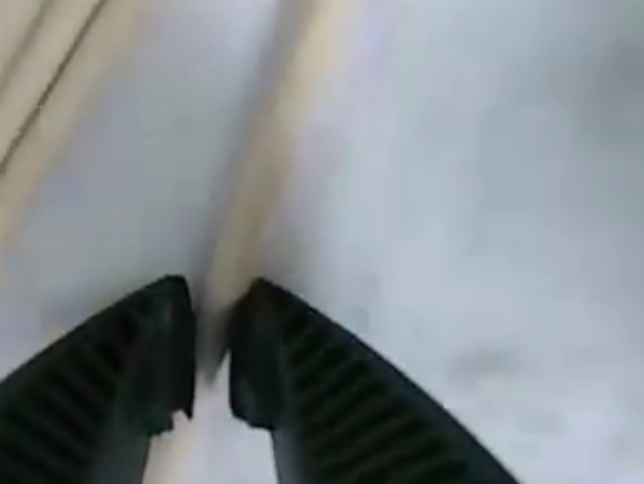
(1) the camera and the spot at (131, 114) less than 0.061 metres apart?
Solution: no
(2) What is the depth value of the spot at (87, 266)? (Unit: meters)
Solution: 0.136 metres
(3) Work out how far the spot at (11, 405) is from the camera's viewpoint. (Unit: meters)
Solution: 0.104 metres
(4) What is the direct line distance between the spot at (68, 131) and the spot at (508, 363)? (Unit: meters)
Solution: 0.070 metres
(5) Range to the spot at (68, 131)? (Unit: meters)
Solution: 0.129 metres
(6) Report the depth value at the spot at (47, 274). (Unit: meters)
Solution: 0.136 metres
